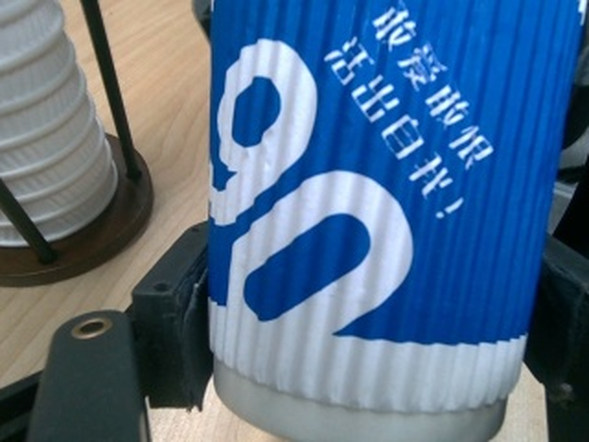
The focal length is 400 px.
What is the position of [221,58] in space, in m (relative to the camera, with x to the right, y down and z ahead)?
(-0.011, -0.024, 0.060)

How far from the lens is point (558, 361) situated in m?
0.068

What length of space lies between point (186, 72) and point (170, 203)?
14.0 centimetres

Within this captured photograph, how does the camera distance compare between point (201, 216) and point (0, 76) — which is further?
point (201, 216)

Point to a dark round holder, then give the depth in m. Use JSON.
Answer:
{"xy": [45, 249], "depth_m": 0.191}

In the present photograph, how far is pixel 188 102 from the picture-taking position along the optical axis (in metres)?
0.304

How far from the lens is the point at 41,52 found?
0.151 metres

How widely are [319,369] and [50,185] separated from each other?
0.564 ft

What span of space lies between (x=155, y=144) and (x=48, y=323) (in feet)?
0.424

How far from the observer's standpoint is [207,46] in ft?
1.163

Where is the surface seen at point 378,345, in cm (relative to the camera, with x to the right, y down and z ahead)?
(1.2, 1.8, 5.6)

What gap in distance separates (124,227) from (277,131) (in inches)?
7.22

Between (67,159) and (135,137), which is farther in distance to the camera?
(135,137)

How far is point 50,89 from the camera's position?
16.1cm

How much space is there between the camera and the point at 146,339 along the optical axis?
0.068 meters

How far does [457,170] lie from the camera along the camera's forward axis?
5.2 centimetres

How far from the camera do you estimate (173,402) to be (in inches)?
2.77

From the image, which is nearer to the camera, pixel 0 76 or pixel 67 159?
pixel 0 76
